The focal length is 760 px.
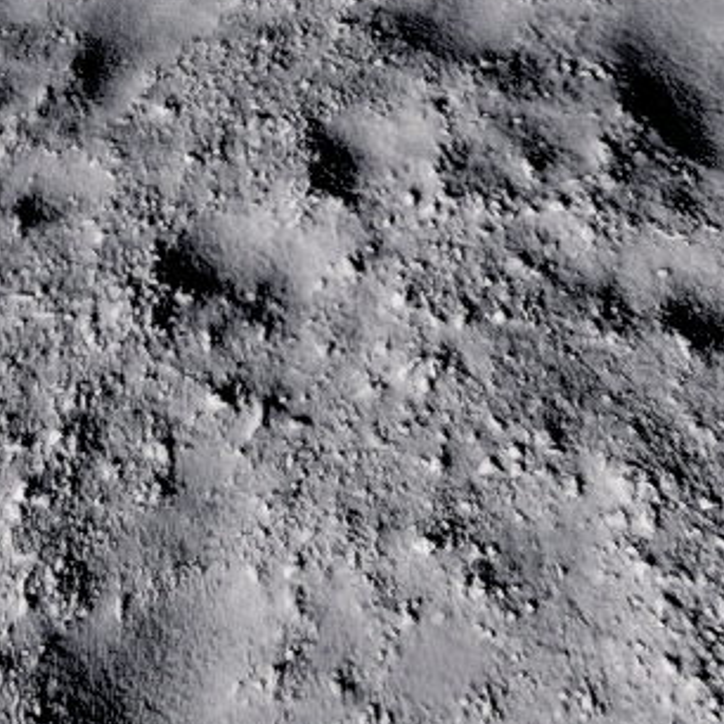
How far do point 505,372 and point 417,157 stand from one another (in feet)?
4.89

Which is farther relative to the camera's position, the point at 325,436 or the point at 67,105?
the point at 67,105

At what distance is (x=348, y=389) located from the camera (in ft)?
12.4

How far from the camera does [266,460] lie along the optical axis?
3.76m

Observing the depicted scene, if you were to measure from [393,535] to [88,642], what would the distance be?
140cm

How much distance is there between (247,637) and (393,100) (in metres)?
3.05

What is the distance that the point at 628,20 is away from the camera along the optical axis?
427 centimetres

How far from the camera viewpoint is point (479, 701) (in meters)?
3.04

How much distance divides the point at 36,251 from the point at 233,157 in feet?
4.36

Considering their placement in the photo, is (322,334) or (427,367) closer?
(427,367)

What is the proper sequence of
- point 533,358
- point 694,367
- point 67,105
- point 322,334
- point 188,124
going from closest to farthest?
point 694,367 → point 533,358 → point 322,334 → point 188,124 → point 67,105

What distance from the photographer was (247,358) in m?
4.04

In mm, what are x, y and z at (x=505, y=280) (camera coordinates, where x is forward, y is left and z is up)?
(3766, -736, 433)

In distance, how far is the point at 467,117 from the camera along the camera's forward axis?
4.31 meters

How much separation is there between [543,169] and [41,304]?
9.87ft

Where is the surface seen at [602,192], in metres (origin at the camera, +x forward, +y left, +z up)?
(3.80, -1.28, 0.91)

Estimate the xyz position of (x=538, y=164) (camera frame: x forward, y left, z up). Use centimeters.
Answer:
(401, -99, 111)

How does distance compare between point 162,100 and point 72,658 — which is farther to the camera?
point 162,100

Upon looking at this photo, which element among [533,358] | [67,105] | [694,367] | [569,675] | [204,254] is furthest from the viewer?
[67,105]

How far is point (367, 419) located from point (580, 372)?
1.02m

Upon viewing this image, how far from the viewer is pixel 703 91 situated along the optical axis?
388 cm

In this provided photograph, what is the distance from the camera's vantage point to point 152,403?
4.10m

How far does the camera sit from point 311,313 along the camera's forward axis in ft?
13.3
